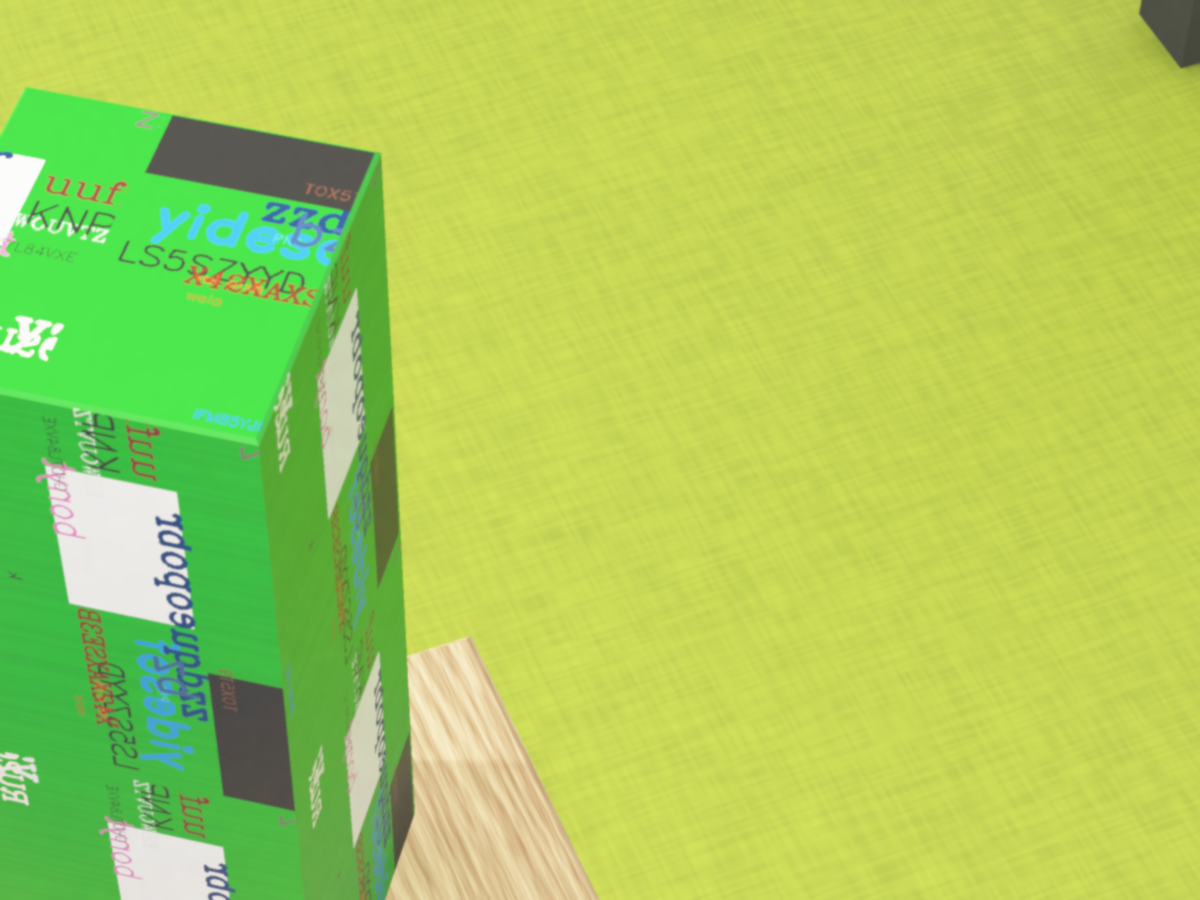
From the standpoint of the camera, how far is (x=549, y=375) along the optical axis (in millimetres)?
1979

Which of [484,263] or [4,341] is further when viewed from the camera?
[484,263]

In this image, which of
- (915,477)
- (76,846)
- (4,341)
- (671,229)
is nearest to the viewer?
(4,341)

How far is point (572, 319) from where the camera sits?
2009mm

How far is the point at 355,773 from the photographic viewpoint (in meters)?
0.679

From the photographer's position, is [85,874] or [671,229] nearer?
[85,874]

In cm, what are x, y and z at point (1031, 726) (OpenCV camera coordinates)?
(23.5, 15.1, 181.7)

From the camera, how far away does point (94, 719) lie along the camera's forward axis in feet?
2.046

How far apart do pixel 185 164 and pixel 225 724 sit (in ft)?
0.341

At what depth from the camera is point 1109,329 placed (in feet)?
6.593

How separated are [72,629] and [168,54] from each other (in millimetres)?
1591

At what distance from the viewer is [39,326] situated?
0.566 meters

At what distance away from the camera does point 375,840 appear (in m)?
0.713

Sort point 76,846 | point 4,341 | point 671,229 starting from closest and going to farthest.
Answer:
point 4,341
point 76,846
point 671,229

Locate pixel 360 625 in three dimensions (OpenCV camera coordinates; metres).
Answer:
(-0.047, 0.035, 0.656)

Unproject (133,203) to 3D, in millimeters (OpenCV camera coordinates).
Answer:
(-82, -43, 585)

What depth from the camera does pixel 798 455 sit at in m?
1.941

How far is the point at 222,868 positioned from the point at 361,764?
4.3 centimetres

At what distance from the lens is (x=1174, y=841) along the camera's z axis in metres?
1.769

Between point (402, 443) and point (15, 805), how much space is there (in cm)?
129.1

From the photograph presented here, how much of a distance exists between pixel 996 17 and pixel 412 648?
639mm

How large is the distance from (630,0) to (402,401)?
38.0cm
